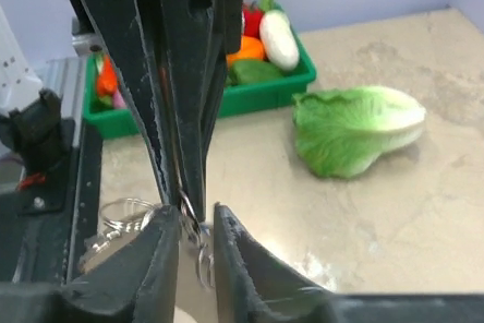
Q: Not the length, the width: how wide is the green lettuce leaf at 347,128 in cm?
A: 11.1
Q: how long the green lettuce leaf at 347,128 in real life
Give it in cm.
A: 16.5
